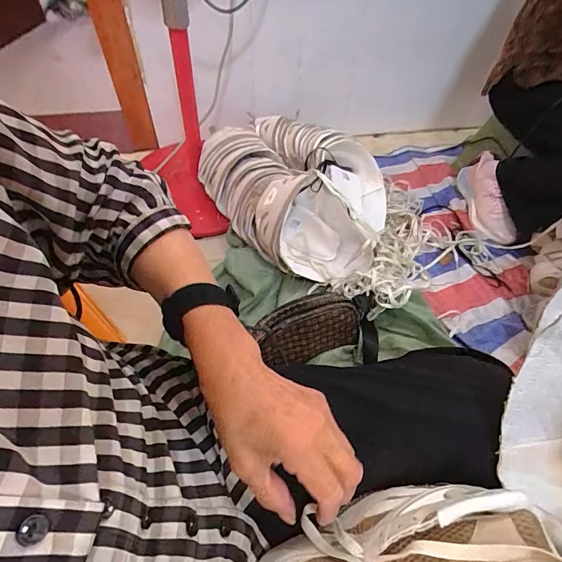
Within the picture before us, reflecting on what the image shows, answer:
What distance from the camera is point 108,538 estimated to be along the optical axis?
19.9 centimetres

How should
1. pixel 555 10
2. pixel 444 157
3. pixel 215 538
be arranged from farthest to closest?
pixel 444 157 > pixel 555 10 > pixel 215 538

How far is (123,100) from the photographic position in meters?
1.25

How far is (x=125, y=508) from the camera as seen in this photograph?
0.700ft

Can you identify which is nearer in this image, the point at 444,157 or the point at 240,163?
the point at 240,163

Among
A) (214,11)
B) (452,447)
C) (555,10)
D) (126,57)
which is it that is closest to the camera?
(452,447)

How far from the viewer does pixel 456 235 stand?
3.674 ft

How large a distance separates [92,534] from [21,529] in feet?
0.10

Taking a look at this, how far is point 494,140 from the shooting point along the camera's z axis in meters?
1.12

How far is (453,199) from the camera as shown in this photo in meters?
1.21

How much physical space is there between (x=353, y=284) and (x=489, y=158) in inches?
25.72

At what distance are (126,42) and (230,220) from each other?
586 mm

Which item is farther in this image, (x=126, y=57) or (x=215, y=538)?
(x=126, y=57)

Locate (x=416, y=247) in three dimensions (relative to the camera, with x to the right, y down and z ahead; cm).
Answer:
(36.5, -8.8, 102.5)

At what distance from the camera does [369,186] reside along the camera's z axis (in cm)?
105.4

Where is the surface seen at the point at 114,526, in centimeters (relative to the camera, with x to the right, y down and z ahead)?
(-8.8, 13.1, 20.3)

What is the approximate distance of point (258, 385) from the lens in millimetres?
274

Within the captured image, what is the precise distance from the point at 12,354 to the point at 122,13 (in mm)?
1190

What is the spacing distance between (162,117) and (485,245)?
1.07 metres

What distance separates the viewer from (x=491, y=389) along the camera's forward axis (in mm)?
314

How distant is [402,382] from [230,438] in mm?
164

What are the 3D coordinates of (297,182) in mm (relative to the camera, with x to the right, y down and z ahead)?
(38, -222, 881)

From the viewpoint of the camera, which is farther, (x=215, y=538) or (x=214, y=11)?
(x=214, y=11)
